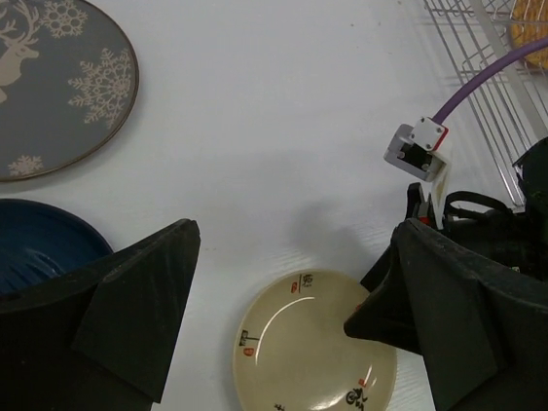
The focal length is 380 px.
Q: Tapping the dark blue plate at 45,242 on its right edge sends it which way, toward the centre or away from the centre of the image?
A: Away from the centre
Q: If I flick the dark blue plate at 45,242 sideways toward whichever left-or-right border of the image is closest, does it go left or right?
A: Left
